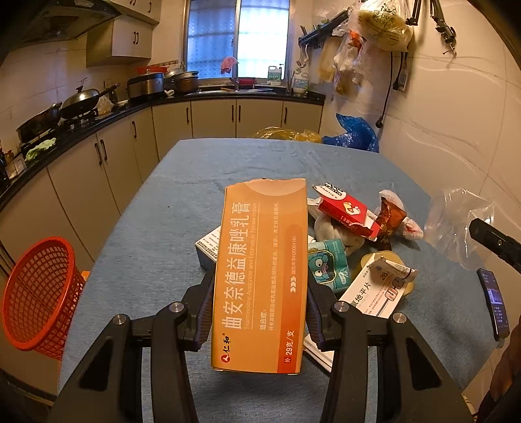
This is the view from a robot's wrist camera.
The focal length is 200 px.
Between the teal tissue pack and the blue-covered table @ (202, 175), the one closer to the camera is the teal tissue pack.
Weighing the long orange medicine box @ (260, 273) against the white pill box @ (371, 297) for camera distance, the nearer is the long orange medicine box.
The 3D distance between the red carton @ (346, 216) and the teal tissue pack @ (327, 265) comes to 5.7 cm.
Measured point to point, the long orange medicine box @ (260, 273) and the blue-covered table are 32.2 cm apart.
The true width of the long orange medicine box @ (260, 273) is 4.5 cm.
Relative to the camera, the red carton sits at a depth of 20.1 cm.
